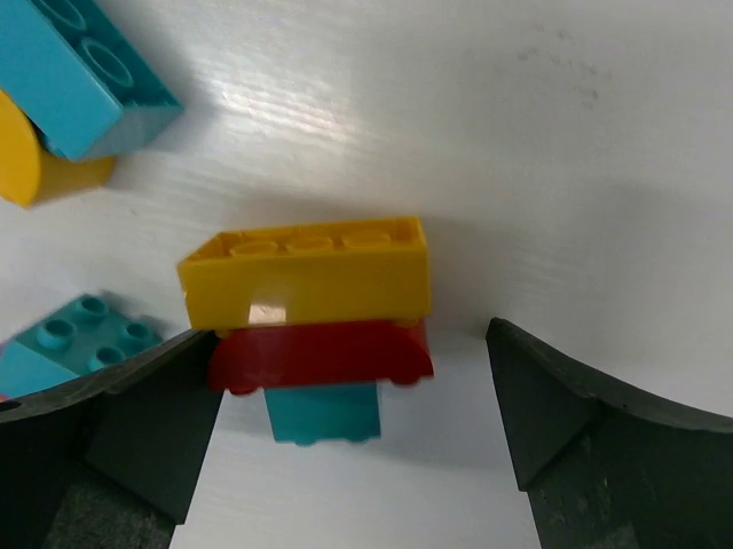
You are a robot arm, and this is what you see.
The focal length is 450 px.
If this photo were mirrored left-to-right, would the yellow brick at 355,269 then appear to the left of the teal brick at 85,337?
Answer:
yes
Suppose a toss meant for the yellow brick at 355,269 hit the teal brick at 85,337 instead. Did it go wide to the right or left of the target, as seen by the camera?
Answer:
left
